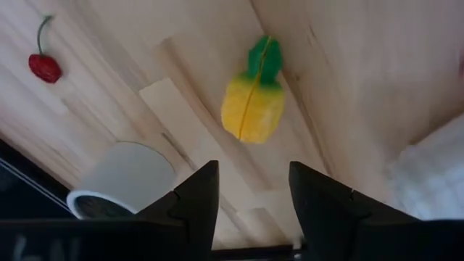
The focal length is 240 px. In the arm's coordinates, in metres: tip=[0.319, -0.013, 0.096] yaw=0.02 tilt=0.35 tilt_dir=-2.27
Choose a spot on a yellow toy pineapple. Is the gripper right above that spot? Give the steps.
Yellow toy pineapple: pixel (251, 109)
Going straight down, the gripper lands at: (272, 100)
Gap right in the picture ≈ -0.014 m
Gap up in the picture ≈ -0.006 m
Picture right, in the arm's axes = (cos(yaw), sin(yaw)) = (cos(0.02), sin(0.02)) = (1.000, 0.020)
Picture up, in the arm's axes = (-sin(yaw), cos(yaw)) = (-0.020, 1.000)
Move = gap right * picture right + gap up * picture up = -0.014 * (1.000, 0.020) + (-0.006) * (-0.020, 1.000) = (-0.014, -0.006) m
New position = tip + move = (0.319, -0.013) + (-0.014, -0.006) = (0.305, -0.019) m
Length of the move = sqrt((-0.014)^2 + (-0.006)^2) = 0.015 m
Lined up (within 0.02 m)? 0.015 < 0.02, so yes
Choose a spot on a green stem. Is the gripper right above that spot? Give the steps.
Green stem: pixel (48, 17)
Going straight down, the gripper lands at: (272, 100)
Gap right in the picture ≈ -0.197 m
Gap up in the picture ≈ 0.047 m
Picture right, in the arm's axes = (cos(yaw), sin(yaw)) = (cos(0.02), sin(0.02)) = (1.000, 0.020)
Picture up, in the arm's axes = (-sin(yaw), cos(yaw)) = (-0.020, 1.000)
Move = gap right * picture right + gap up * picture up = -0.197 * (1.000, 0.020) + 0.047 * (-0.020, 1.000) = (-0.198, 0.043) m
New position = tip + move = (0.319, -0.013) + (-0.198, 0.043) = (0.121, 0.030) m
Length of the move = sqrt((-0.198)^2 + 0.043^2) = 0.203 m
Lined up (within 0.02 m)? 0.203 >= 0.02, so no
